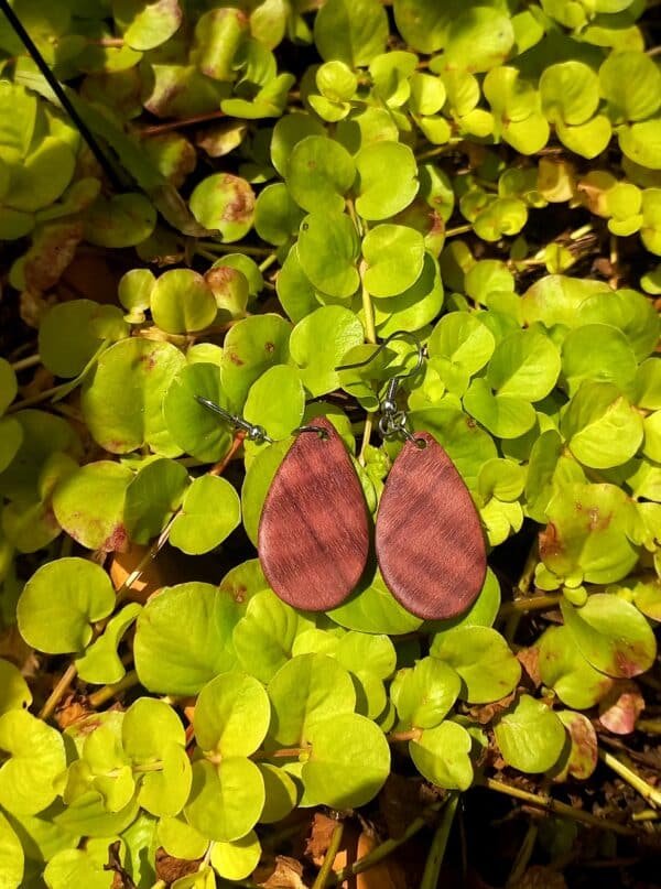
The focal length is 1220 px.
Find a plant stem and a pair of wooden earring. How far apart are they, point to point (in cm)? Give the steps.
Plant stem: pixel (559, 808), depth: about 22.9 cm
Pair of wooden earring: pixel (342, 521), depth: about 21.8 cm
Offset in the image plane: about 6.8 cm
Depth offset = 22.9 - 21.8 = 1.1 cm
Total distance = sqrt(offset in the image plane^2 + depth offset^2) = sqrt(6.8^2 + 1.1^2) = 6.9 cm
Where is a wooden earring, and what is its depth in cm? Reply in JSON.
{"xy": [425, 518], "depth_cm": 21.8}
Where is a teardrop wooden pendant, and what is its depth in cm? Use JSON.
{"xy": [315, 522], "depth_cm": 21.6}
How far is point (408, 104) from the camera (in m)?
0.255
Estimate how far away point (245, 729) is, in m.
0.206
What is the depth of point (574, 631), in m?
0.224
